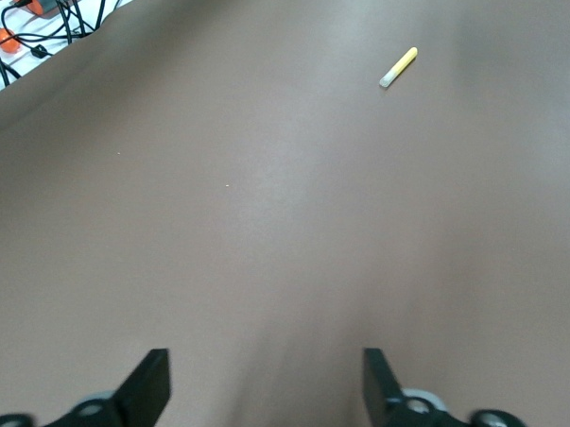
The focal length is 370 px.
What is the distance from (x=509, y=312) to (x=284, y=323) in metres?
0.232

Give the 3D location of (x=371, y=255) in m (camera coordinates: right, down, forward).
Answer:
(0.092, 0.045, 0.385)

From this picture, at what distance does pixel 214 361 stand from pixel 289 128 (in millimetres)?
299

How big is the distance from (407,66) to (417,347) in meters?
0.447

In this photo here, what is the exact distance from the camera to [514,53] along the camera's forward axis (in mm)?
658

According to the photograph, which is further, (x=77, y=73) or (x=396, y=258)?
(x=77, y=73)

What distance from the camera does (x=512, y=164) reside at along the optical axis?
1.610 ft

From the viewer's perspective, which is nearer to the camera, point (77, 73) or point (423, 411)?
point (423, 411)

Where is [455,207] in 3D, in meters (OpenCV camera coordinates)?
(0.204, -0.007, 0.435)

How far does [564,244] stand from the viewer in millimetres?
423

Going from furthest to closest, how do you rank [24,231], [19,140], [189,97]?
[189,97]
[19,140]
[24,231]

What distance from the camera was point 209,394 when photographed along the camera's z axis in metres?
0.292

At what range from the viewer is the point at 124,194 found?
0.385 m

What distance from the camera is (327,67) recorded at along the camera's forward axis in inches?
22.31

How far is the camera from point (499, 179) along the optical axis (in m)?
0.472

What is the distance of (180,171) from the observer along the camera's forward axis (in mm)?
413

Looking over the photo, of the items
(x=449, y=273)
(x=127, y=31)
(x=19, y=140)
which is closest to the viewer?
(x=449, y=273)

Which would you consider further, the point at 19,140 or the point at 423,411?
the point at 19,140

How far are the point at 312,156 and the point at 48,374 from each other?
341mm

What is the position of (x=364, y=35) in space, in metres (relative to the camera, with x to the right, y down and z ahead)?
(0.137, -0.306, 0.632)

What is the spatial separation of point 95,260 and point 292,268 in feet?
0.607

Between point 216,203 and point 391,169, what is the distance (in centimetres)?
22.1

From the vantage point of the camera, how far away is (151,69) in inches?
20.35
